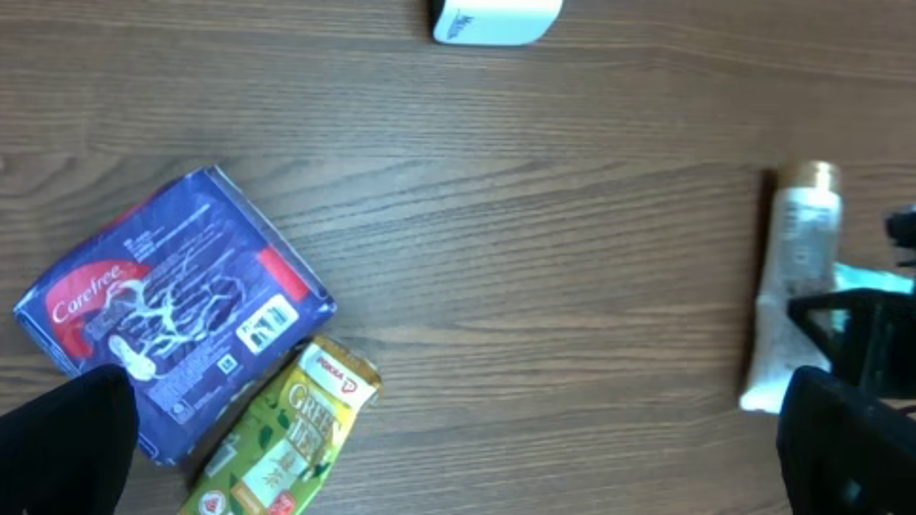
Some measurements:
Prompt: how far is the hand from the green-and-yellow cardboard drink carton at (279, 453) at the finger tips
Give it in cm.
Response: 31

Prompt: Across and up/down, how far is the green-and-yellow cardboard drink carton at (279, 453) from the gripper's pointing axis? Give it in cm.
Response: left 10 and down 23

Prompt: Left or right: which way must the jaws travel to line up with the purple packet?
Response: left

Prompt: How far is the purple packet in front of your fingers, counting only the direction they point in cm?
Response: 21

